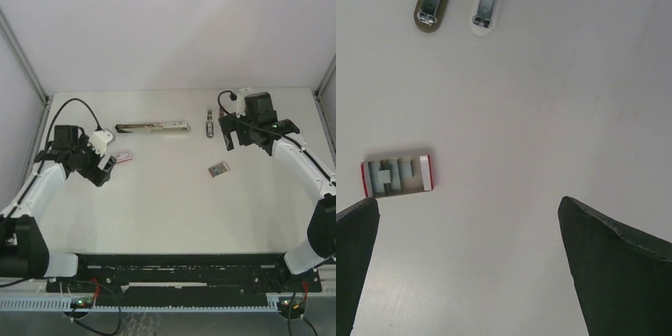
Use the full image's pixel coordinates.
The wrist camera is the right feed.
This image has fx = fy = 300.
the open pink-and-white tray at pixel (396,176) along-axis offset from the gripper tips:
10.4 centimeters
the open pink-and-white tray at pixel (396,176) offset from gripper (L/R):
Left: 7.3 centimeters
